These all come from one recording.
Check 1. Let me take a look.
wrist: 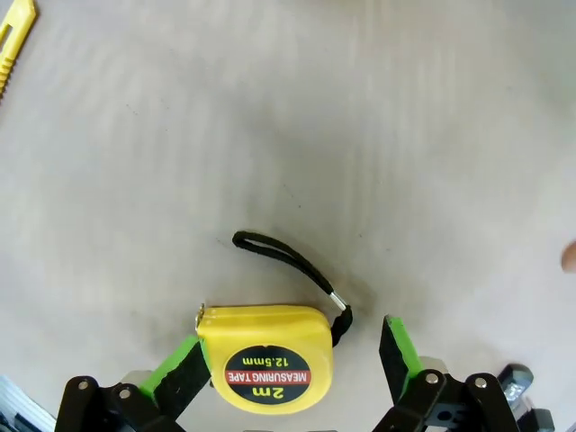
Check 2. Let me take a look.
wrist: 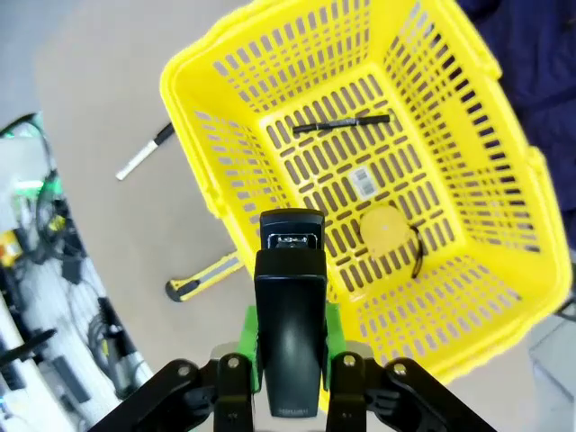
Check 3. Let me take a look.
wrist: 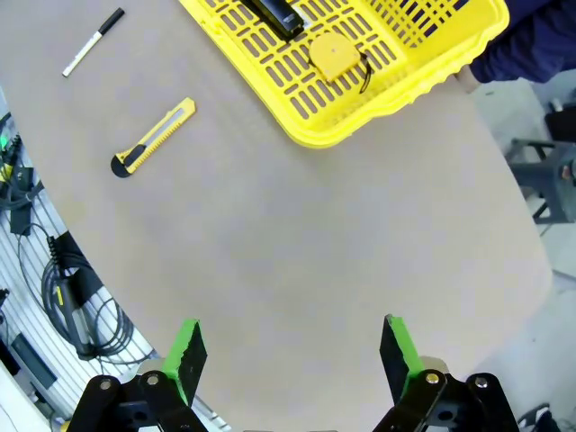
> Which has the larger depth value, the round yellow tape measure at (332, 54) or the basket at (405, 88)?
the round yellow tape measure
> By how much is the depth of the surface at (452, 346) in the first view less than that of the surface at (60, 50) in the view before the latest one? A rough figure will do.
30cm
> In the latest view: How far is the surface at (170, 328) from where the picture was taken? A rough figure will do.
43cm
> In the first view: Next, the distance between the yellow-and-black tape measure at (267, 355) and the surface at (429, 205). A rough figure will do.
10cm
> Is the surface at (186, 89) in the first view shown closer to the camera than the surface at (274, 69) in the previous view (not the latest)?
yep
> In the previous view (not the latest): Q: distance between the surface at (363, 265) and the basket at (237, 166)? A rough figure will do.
22cm
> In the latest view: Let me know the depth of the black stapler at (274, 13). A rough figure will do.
35cm
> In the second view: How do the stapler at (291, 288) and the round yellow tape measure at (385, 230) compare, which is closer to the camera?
the stapler
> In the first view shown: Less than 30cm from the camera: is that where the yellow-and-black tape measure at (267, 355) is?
yep
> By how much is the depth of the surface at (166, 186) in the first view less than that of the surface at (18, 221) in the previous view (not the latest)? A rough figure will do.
53cm
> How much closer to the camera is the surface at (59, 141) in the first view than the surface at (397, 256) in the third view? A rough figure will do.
30cm
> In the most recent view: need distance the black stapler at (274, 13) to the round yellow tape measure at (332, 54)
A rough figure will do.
9cm
